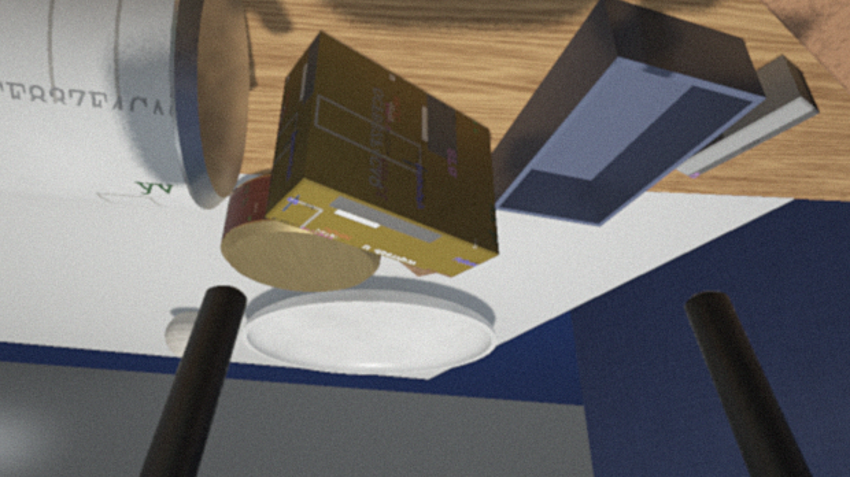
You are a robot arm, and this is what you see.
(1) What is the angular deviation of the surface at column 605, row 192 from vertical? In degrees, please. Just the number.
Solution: 0
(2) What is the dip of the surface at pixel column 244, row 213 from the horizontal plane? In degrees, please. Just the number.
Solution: 90
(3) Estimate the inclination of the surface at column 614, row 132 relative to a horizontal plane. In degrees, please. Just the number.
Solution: 0
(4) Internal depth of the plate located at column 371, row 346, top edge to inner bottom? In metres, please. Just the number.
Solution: 0.02
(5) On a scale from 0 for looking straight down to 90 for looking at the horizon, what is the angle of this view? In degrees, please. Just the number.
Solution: 62
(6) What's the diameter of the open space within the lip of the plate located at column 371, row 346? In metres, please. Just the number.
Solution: 0.22
